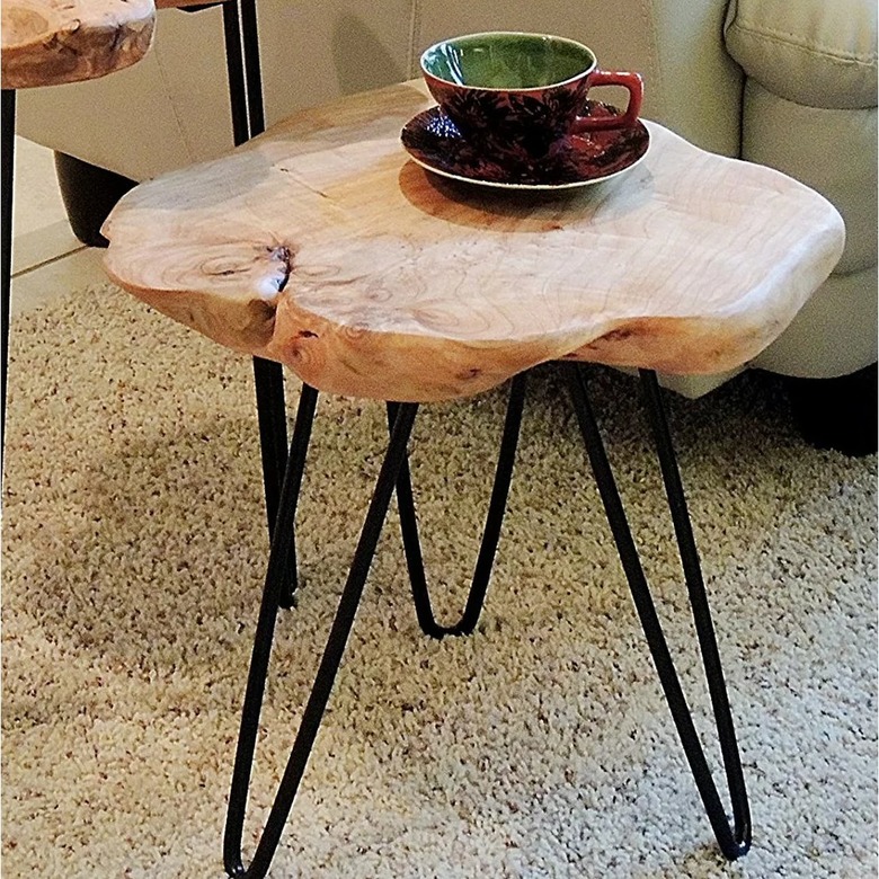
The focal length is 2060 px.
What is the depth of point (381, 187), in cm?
124.5
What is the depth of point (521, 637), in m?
1.578
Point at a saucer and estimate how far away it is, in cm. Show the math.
Pixel: (526, 170)
Edges: (405, 148), (641, 157)
Apparent size = sqrt((641 - 405)^2 + (157 - 148)^2) = 236 px
True size: about 14.2 cm
Depth = focal length * true size / apparent size = 2060 * 14.2 / 236 = 123.9 cm
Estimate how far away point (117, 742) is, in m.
1.481
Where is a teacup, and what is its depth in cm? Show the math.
Pixel: (521, 89)
Edges: (424, 78), (640, 103)
Apparent size = sqrt((640 - 424)^2 + (103 - 78)^2) = 217 px
True size: about 13.1 cm
Depth = focal length * true size / apparent size = 2060 * 13.1 / 217 = 124.4 cm
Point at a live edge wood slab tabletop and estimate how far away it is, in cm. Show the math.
Pixel: (464, 257)
Edges: (109, 246), (831, 268)
Apparent size = sqrt((831 - 109)^2 + (268 - 246)^2) = 722 px
True size: about 40.7 cm
Depth = focal length * true size / apparent size = 2060 * 40.7 / 722 = 116.1 cm
